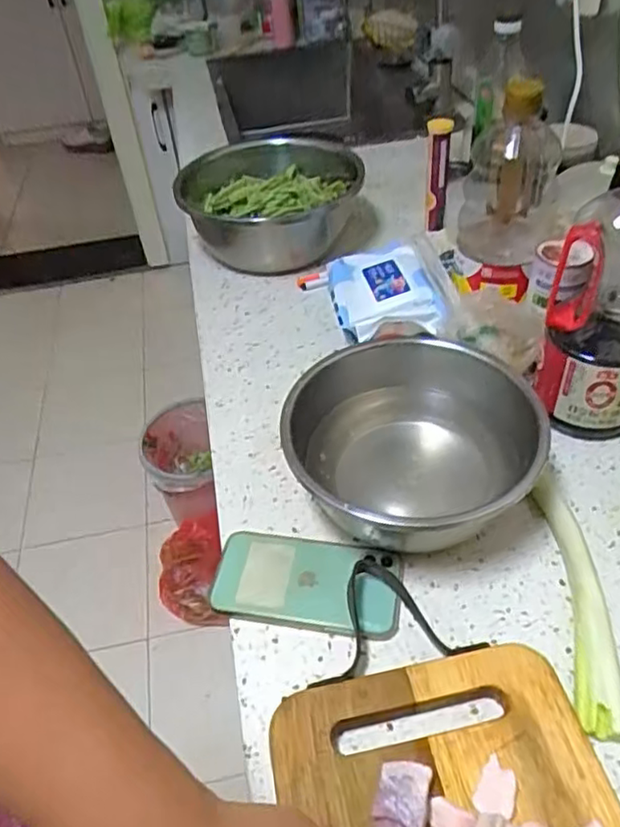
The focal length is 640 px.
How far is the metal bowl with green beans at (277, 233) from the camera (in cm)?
90.6
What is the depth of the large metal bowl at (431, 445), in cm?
56.2
